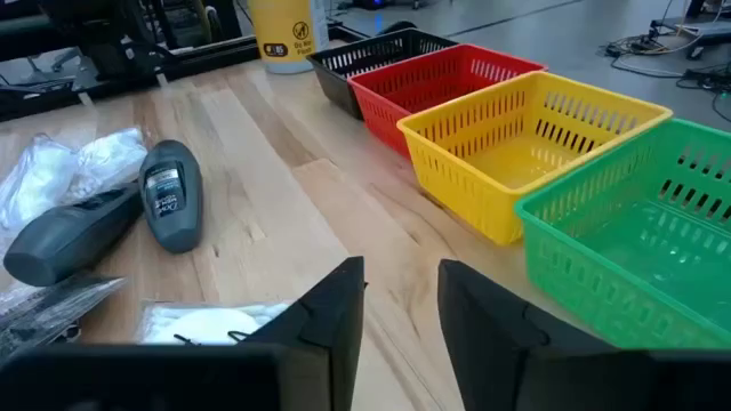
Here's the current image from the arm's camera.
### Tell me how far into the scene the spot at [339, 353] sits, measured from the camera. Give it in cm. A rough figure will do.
7 centimetres

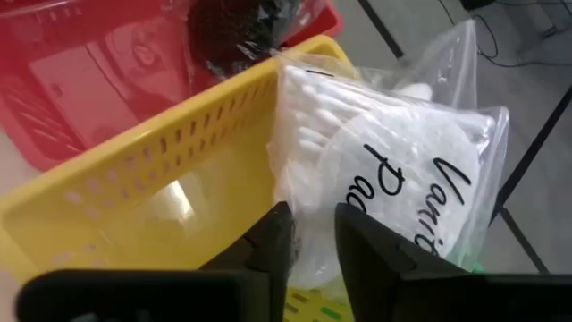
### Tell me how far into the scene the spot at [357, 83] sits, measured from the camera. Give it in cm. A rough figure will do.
11 centimetres

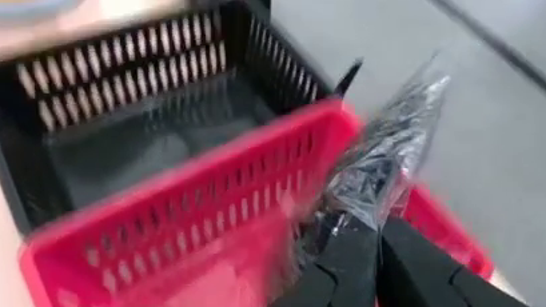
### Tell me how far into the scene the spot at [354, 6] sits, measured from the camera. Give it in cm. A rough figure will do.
186 centimetres

